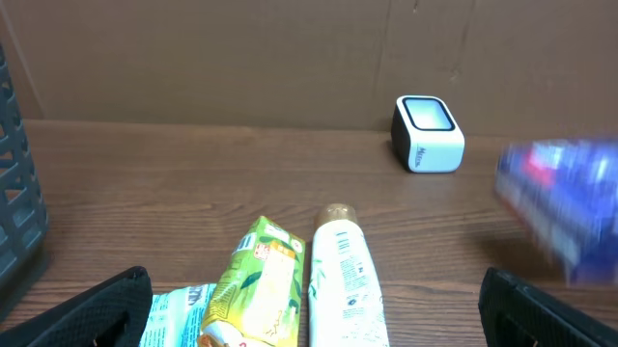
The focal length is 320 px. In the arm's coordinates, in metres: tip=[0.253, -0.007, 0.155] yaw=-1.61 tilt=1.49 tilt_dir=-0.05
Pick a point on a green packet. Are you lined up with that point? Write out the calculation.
Green packet: at (252, 317)
Going straight down, the gripper lands: below the image
Offset right in the image ≈ -0.030 m
Offset up in the image ≈ 0.074 m
Image right, in the arm's axes = (cos(yaw), sin(yaw)) = (cos(-1.61), sin(-1.61)) = (-0.039, -0.999)
Image up, in the arm's axes = (-sin(yaw), cos(yaw)) = (0.999, -0.039)
Move = offset right * image right + offset up * image up = -0.030 * (-0.039, -0.999) + 0.074 * (0.999, -0.039) = (0.075, 0.027) m
New position = tip + move = (0.253, -0.007) + (0.075, 0.027) = (0.328, 0.020) m
Distance to move = sqrt(0.075^2 + 0.027^2) = 0.080 m
Lined up (within 0.02 m)? 0.080 >= 0.02, so no
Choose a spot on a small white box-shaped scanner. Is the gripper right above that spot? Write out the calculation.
Small white box-shaped scanner: at (426, 133)
Going straight down, the gripper lands: below the image
Offset right in the image ≈ 0.186 m
Offset up in the image ≈ 0.380 m
Image right, in the arm's axes = (cos(yaw), sin(yaw)) = (cos(-1.61), sin(-1.61)) = (-0.039, -0.999)
Image up, in the arm's axes = (-sin(yaw), cos(yaw)) = (0.999, -0.039)
Move = offset right * image right + offset up * image up = 0.186 * (-0.039, -0.999) + 0.380 * (0.999, -0.039) = (0.372, -0.201) m
New position = tip + move = (0.253, -0.007) + (0.372, -0.201) = (0.625, -0.208) m
Distance to move = sqrt(0.372^2 + (-0.201)^2) = 0.423 m
Lined up (within 0.02 m)? 0.423 >= 0.02, so no
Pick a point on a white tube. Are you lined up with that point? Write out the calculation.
White tube: at (346, 308)
Going straight down, the gripper lands: below the image
Offset right in the image ≈ 0.038 m
Offset up in the image ≈ 0.087 m
Image right, in the arm's axes = (cos(yaw), sin(yaw)) = (cos(-1.61), sin(-1.61)) = (-0.039, -0.999)
Image up, in the arm's axes = (-sin(yaw), cos(yaw)) = (0.999, -0.039)
Move = offset right * image right + offset up * image up = 0.038 * (-0.039, -0.999) + 0.087 * (0.999, -0.039) = (0.085, -0.041) m
New position = tip + move = (0.253, -0.007) + (0.085, -0.041) = (0.338, -0.048) m
Distance to move = sqrt(0.085^2 + (-0.041)^2) = 0.094 m
Lined up (within 0.02 m)? 0.094 >= 0.02, so no
